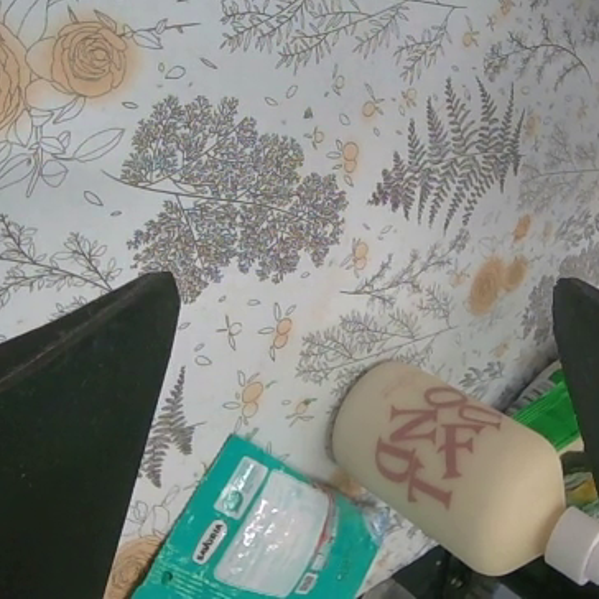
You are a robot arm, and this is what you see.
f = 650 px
- select one, left or right: which side of the beige bottle is the teal-and-white candy bag seen at column 262, row 532 on in the picture?
A) left
B) right
- A
- Is the beige bottle too wide for fingers limited to a 180 millimeters opening?
A) Yes
B) No
- B
